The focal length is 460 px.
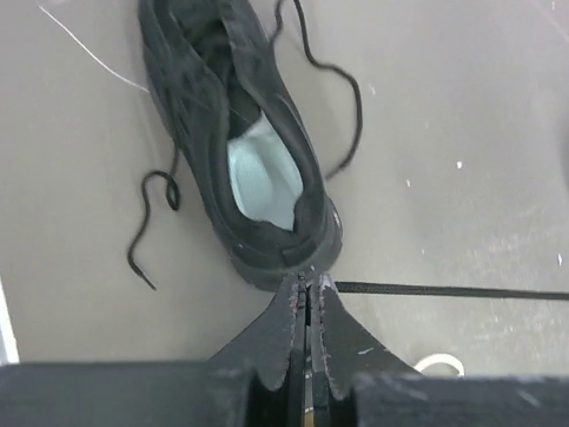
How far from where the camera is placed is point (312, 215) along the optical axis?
0.901 ft

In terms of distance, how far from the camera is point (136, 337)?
377 millimetres

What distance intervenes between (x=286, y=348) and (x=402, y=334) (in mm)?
308

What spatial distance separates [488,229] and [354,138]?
13.5 cm

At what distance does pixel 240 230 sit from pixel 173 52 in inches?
5.14

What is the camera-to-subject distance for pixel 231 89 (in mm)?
295

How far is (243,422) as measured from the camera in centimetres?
3.6

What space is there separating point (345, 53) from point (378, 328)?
0.768 ft

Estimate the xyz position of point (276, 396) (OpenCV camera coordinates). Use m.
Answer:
(-0.001, 0.017, 0.042)

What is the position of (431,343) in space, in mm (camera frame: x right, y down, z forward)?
(120, 106, 366)

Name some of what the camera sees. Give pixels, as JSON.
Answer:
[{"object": "taut lace", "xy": [490, 291]}]

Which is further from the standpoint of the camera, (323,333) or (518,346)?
(518,346)

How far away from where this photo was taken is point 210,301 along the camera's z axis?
37.8cm

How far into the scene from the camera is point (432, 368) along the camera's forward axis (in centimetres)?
35.9

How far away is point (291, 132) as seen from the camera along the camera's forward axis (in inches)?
11.74

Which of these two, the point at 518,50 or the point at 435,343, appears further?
the point at 518,50

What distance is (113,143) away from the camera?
1.309 ft

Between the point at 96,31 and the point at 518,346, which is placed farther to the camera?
the point at 96,31
